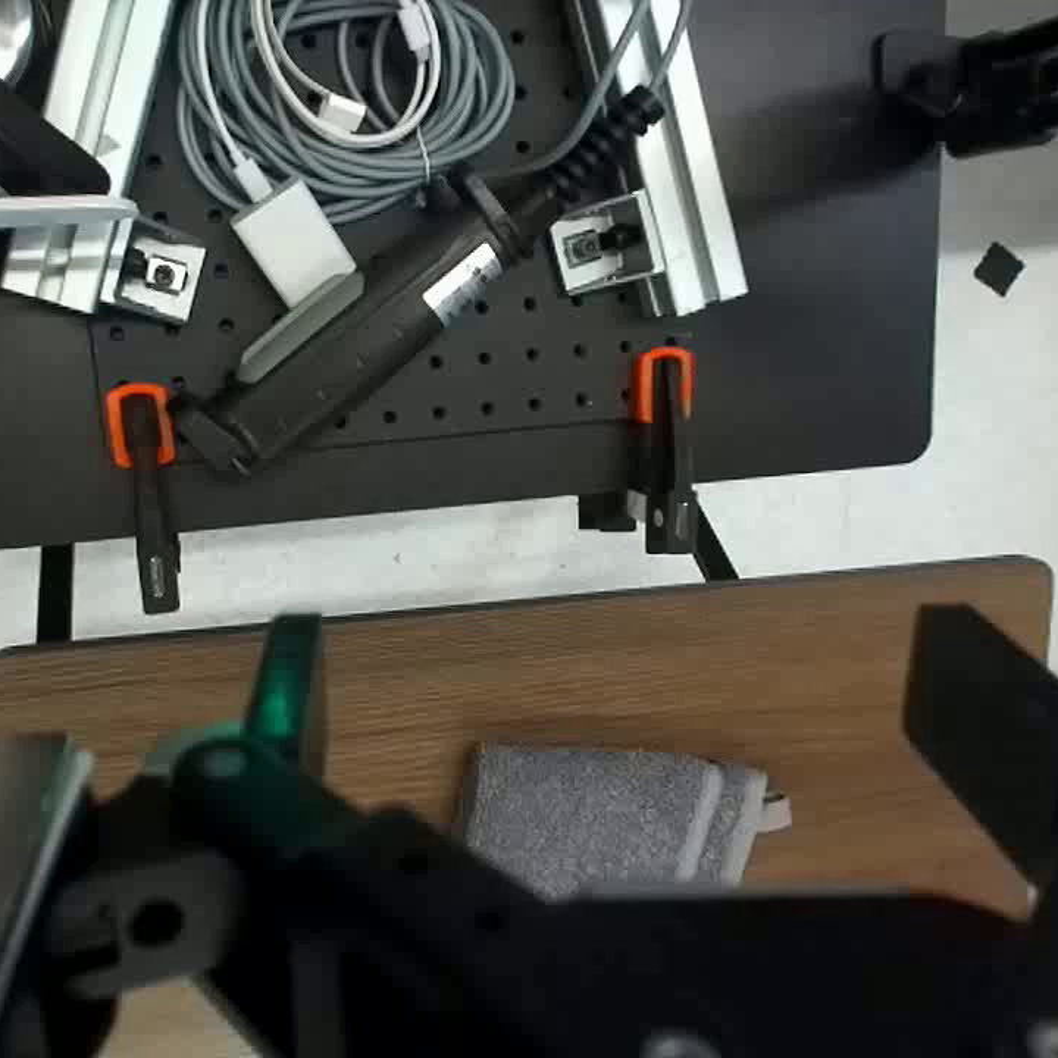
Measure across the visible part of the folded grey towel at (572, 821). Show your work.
True size ≈ 18.8 cm
Opposite edges: (458, 816), (767, 832)
Size in the image = √((767 − 458)² + (832 − 816)²) = 309 px
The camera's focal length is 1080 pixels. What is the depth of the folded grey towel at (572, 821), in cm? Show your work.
Distance from the camera = focal length × true size ÷ size in the image = 1080 × 18.8 ÷ 309 = 65.7 cm
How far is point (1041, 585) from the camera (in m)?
0.659
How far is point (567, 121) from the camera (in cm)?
54.0
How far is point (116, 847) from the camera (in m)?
0.109
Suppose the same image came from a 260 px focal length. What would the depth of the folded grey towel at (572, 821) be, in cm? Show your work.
Distance from the camera = focal length × true size ÷ size in the image = 260 × 18.8 ÷ 309 = 15.8 cm
